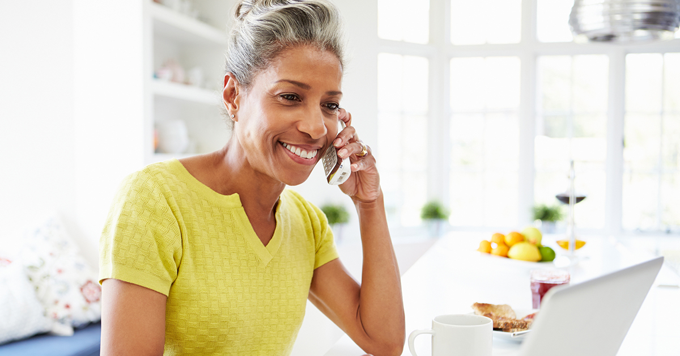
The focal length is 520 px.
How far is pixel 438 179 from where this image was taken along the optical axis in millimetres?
4953

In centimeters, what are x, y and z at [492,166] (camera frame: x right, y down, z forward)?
(142, -11, 482)

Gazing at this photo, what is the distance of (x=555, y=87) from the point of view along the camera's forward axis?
4695 millimetres

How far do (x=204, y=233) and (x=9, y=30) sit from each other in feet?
7.48

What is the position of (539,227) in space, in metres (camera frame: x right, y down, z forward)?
(1.80, 0.44, 4.69)

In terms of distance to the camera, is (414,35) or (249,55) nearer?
(249,55)

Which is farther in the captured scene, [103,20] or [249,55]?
[103,20]

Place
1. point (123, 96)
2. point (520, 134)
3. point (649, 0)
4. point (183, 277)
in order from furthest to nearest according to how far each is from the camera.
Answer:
1. point (520, 134)
2. point (123, 96)
3. point (649, 0)
4. point (183, 277)

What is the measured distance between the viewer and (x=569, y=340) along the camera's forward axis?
59cm

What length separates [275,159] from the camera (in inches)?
43.4

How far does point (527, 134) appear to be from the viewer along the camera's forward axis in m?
4.71

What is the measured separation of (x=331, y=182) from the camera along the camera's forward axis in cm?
129

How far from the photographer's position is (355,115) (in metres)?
4.35

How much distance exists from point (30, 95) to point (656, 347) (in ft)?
9.72

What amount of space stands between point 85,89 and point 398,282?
7.66ft

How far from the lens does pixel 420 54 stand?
480 centimetres

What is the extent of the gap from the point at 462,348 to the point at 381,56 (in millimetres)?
4047

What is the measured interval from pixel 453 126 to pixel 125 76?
10.2 ft

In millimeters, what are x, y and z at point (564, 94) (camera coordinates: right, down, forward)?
(2020, -752, 4672)

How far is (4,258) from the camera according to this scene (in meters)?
2.43

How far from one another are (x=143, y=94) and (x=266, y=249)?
186 centimetres

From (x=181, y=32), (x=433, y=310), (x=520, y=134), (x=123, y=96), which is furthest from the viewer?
(x=520, y=134)

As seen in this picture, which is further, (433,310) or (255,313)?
(433,310)
